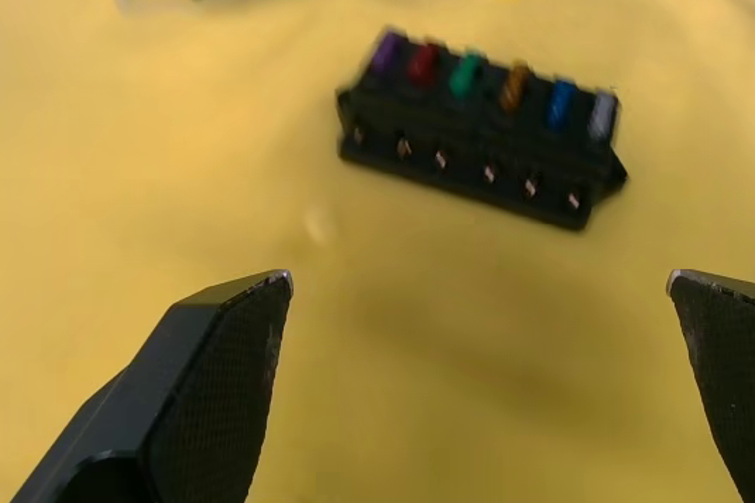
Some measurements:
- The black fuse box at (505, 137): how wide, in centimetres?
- 4.9 cm.
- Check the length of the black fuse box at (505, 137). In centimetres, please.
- 10.7 cm.
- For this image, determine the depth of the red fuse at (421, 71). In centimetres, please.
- 19.5 cm.
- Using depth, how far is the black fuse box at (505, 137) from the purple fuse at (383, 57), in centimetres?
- 5.4 cm.
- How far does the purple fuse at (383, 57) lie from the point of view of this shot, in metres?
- 0.201 m.
